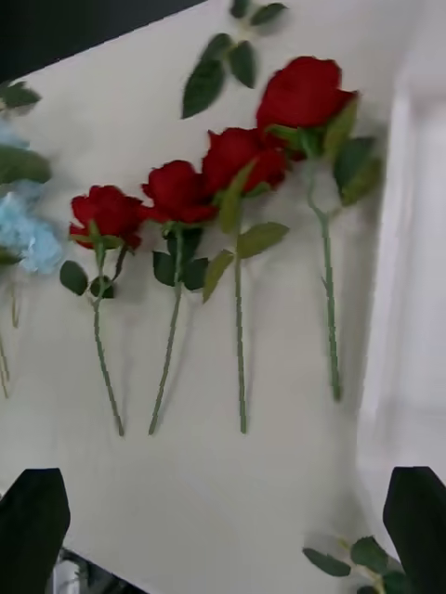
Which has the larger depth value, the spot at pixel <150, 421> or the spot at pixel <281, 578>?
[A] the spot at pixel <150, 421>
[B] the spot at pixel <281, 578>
A
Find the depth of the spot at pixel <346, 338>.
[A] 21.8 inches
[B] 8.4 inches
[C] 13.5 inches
C
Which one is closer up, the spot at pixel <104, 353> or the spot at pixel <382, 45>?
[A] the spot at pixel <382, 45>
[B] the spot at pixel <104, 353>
A
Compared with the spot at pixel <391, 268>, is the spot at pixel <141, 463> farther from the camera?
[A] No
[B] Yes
B
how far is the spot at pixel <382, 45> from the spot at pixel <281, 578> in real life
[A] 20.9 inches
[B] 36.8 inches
A
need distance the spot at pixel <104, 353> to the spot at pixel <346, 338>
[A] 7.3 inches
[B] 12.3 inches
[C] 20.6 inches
B
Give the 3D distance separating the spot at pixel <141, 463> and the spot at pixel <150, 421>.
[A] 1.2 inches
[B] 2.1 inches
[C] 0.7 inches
B
